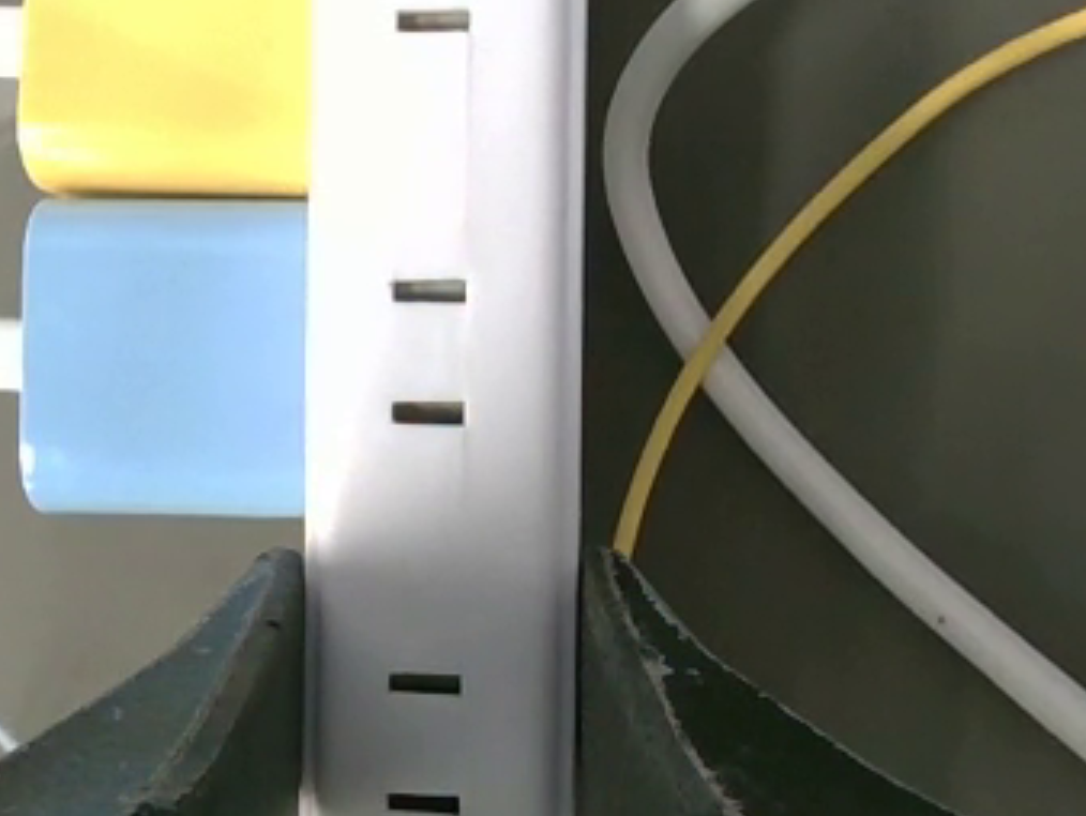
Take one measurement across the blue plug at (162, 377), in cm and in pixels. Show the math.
Real size ≈ 4.0 cm
Edge pixels: (162, 204), (162, 512)
Apparent size = 512 - 204 = 308 px
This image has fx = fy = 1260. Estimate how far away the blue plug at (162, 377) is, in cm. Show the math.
Depth = focal length × real size / apparent size = 1260 × 4.0 / 308 = 16.4 cm
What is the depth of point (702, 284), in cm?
19.1
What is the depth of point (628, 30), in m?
0.201
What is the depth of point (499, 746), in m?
0.132
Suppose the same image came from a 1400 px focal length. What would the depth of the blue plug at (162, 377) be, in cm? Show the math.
Depth = focal length × real size / apparent size = 1400 × 4.0 / 308 = 18.2 cm
